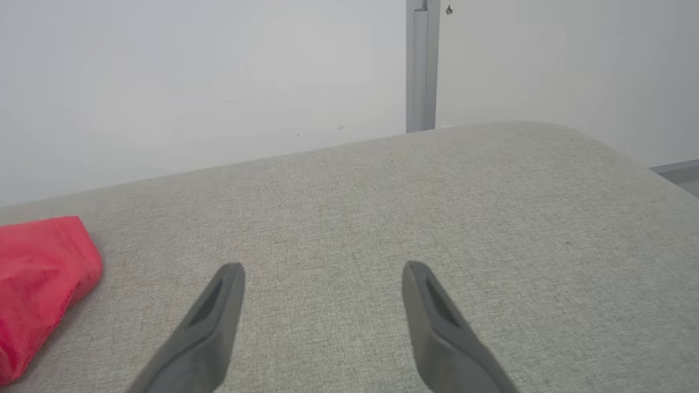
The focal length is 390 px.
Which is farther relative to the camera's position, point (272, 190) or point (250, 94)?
point (250, 94)

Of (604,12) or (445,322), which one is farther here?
(604,12)

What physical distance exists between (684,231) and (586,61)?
1.712ft

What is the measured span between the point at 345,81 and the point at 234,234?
350 millimetres

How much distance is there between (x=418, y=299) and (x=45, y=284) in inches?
8.73

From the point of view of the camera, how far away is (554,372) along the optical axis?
18.4 centimetres

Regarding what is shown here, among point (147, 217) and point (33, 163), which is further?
point (33, 163)

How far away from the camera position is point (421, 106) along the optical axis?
648mm

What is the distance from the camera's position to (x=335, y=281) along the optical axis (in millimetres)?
234

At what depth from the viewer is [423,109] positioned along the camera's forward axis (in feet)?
2.153

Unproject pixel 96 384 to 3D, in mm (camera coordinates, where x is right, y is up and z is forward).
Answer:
(-129, -96, 184)

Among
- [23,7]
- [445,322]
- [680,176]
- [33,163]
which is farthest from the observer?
[680,176]

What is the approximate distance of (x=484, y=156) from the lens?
37.2cm

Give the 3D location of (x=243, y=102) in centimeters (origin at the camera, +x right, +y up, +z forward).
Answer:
(-14.7, 13.1, 53.5)

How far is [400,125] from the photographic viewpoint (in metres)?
0.613

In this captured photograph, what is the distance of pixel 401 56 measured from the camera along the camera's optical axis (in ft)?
1.849

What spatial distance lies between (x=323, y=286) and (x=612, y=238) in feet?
0.614

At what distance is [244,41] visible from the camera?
1.643 feet

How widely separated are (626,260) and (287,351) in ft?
0.677

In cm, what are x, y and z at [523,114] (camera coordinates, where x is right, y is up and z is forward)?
(29.9, 14.0, 70.1)

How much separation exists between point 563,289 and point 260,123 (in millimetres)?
441

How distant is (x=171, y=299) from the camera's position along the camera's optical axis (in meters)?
0.228

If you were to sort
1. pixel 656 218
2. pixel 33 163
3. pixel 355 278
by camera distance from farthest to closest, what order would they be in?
1. pixel 33 163
2. pixel 656 218
3. pixel 355 278
